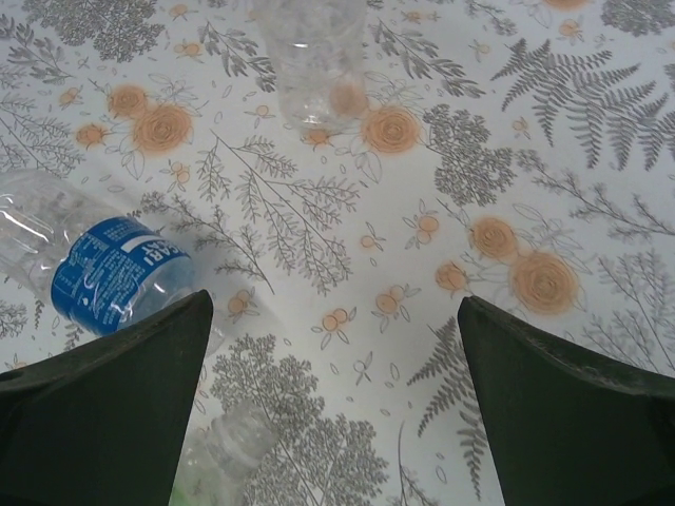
Please provide the x, y, z coordinates, in cm, of the shiny blue label in a frame centered at the closed fingertips of the gripper and aligned with the camera (x right, y down, z forward). Answer: [-11.8, -1.3, 6.4]
What are the components, in cm, of the vector that starts at the fingertips and ends at the bottle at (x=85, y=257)? Use camera axes x right, y down, z forward. Answer: [-13.1, -1.6, 6.6]
